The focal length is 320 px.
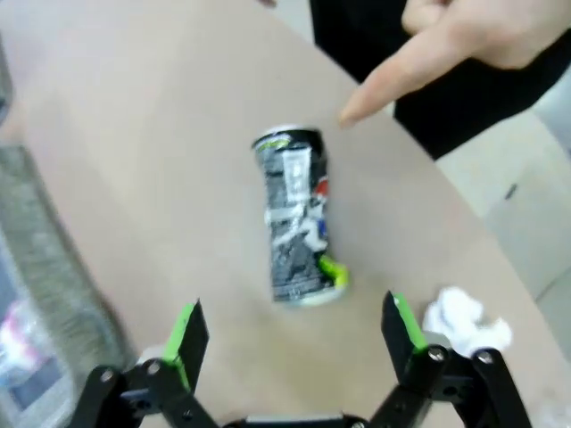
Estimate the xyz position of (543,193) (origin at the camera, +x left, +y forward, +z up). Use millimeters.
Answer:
(-1132, 1089, 134)

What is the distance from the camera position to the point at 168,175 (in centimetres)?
25.7

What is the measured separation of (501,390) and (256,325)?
18.5 centimetres

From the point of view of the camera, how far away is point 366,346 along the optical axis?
22.5cm

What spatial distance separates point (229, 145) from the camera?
0.841ft

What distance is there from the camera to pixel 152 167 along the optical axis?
0.850ft

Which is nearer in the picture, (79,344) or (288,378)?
(79,344)

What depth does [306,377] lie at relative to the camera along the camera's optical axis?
0.225m

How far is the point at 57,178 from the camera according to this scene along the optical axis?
10.48 inches

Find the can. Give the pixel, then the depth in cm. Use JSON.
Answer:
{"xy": [294, 215], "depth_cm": 20.1}

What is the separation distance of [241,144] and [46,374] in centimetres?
29.1

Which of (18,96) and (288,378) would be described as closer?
(288,378)

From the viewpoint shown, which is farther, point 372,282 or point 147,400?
point 372,282

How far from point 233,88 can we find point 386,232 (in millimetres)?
175

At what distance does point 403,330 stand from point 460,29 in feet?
0.431

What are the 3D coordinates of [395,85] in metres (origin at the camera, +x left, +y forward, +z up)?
(-0.053, 0.138, 0.065)

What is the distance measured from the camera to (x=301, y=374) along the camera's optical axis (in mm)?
225

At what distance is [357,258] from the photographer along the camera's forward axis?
0.236 m
